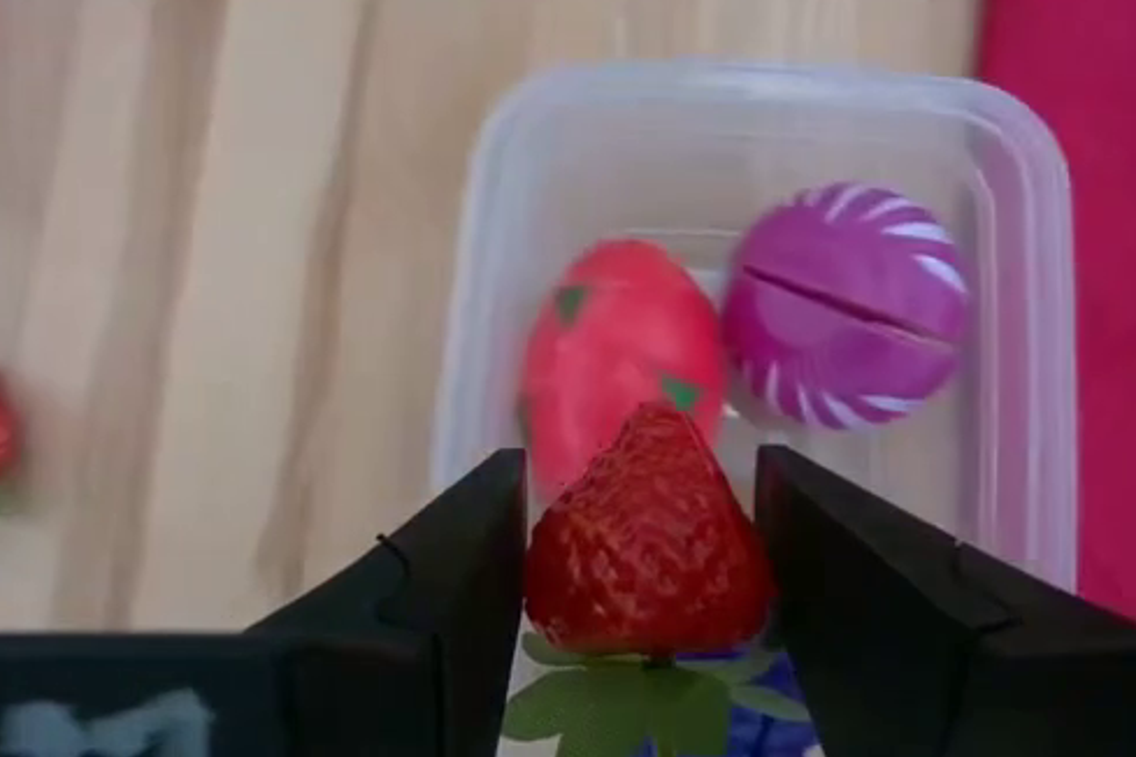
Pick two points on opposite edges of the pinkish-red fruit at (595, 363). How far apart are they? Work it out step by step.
Physical span ≈ 4.7 cm
Edges: (518, 392), (718, 318)
Span in pixels = sqrt((718 - 518)^2 + (392 - 318)^2) = 213 px
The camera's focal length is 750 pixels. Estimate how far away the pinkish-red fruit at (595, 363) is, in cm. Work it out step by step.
Depth = focal length * physical span / span in pixels = 750 * 4.7 / 213 = 16.5 cm
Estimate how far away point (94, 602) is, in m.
0.207
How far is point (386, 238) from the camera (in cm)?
21.3
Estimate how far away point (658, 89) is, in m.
0.159
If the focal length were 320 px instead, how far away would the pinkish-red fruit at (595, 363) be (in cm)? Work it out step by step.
Depth = focal length * physical span / span in pixels = 320 * 4.7 / 213 = 7.1 cm
